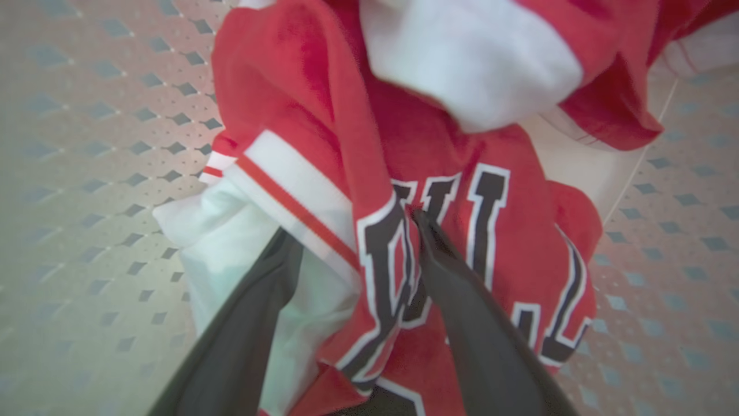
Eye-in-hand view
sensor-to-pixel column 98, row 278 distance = 4.1 inches
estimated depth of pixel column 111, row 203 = 4.3 inches
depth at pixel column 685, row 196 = 3.7 inches
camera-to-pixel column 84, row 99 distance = 3.5 inches
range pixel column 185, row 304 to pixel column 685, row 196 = 8.2 inches
